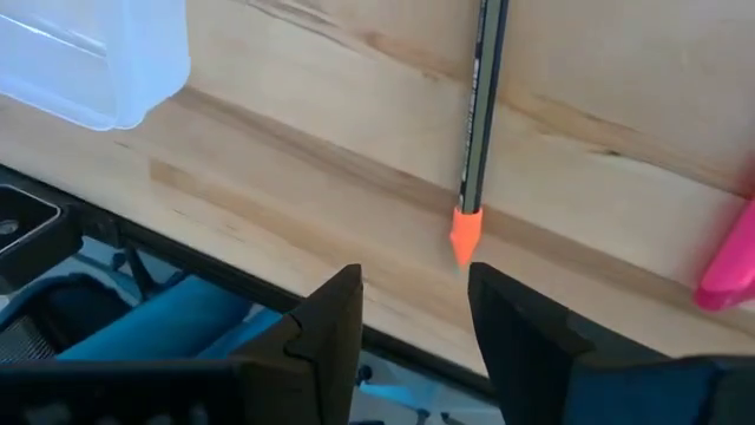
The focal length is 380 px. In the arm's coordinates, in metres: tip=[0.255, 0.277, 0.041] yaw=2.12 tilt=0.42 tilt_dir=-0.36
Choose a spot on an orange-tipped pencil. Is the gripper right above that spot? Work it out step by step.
Orange-tipped pencil: at (479, 130)
Spot straight below the gripper: (454, 197)
Offset right in the picture ≈ 0.005 m
Offset up in the picture ≈ 0.027 m
Picture right, in the arm's axes = (cos(yaw), sin(yaw)) = (cos(2.12), sin(2.12)) = (-0.522, 0.853)
Picture up, in the arm's axes = (-sin(yaw), cos(yaw)) = (-0.853, -0.522)
Move = offset right × picture right + offset up × picture up = 0.005 × (-0.522, 0.853) + 0.027 × (-0.853, -0.522) = (-0.026, -0.010) m
Target = tip + move = (0.255, 0.277) + (-0.026, -0.010) = (0.229, 0.267) m
Length of the move = √((-0.026)² + (-0.010)²) = 0.028 m
Lined up (within 0.02 m)? 0.028 ≥ 0.02, so no
